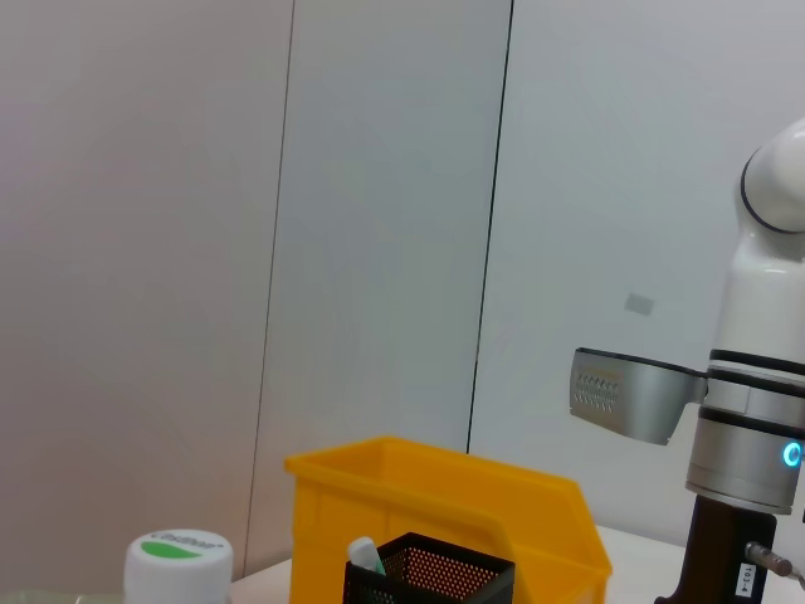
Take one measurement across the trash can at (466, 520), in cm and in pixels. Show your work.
Physical size: about 22.7 cm
Edges: (293, 520), (593, 520)
Apparent size = 593 - 293 = 300 px
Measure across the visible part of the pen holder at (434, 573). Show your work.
Physical size: about 9.7 cm
Edges: (345, 568), (513, 568)
Apparent size = 513 - 345 = 168 px
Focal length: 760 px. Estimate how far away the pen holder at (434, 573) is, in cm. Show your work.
Depth = focal length * physical size / apparent size = 760 * 9.7 / 168 = 43.9 cm
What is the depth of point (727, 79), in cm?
84.4
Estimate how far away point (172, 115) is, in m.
0.549
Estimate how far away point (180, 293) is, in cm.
57.2
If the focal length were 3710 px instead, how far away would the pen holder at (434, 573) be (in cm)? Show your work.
Depth = focal length * physical size / apparent size = 3710 * 9.7 / 168 = 214.2 cm
